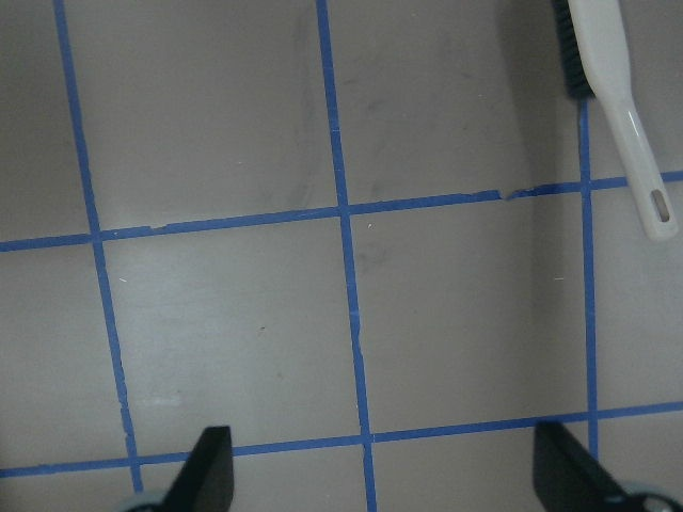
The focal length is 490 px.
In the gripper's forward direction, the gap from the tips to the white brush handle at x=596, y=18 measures 0.270 m.
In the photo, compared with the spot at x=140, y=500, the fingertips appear higher.
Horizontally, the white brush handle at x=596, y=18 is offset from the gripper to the right.
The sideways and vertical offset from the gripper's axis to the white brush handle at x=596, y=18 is 0.197 m to the right and 0.232 m up.
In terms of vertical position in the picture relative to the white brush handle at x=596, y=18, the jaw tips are further down.
